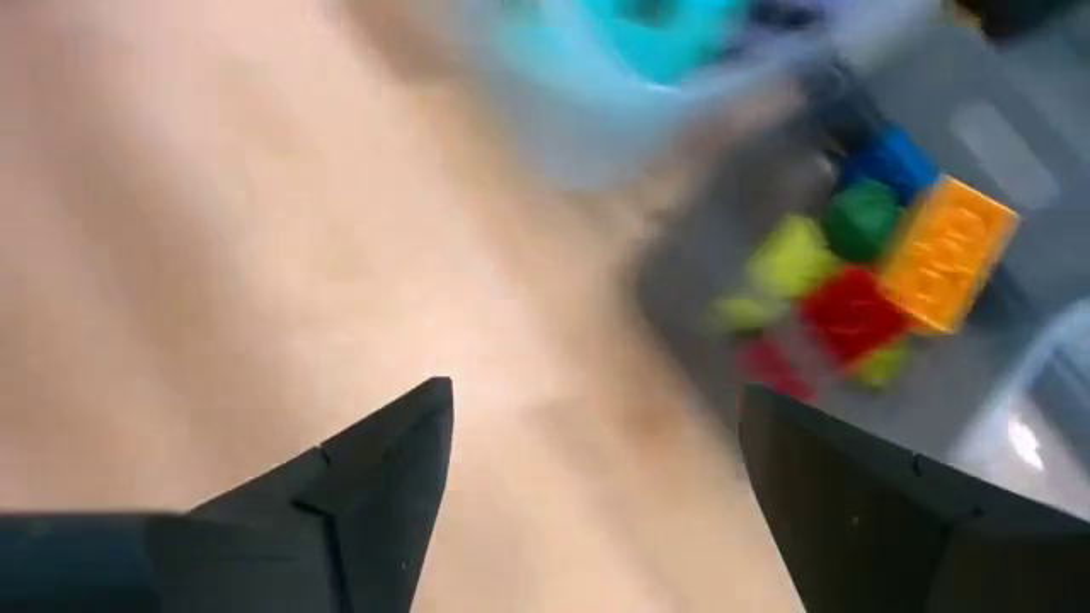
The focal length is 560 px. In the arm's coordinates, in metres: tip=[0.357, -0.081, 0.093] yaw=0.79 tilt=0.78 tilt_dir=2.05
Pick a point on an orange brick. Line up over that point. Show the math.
Orange brick: pixel (951, 251)
Where the gripper would land: (492, 458)
Error right in the image ≈ 0.188 m
Error up in the image ≈ 0.088 m
Image right, in the arm's axes = (cos(yaw), sin(yaw)) = (cos(0.79), sin(0.79)) = (0.704, 0.710)
Image up, in the arm's axes = (-sin(yaw), cos(yaw)) = (-0.710, 0.704)
Move = error right × image right + error up × image up = 0.188 × (0.704, 0.710) + 0.088 × (-0.710, 0.704) = (0.070, 0.195) m
New position = tip + move = (0.357, -0.081) + (0.070, 0.195) = (0.427, 0.114) m
Distance to move = √(0.070² + 0.195²) = 0.207 m
Lined up to begin with (within 0.02 m)? 0.207 ≥ 0.02, so no
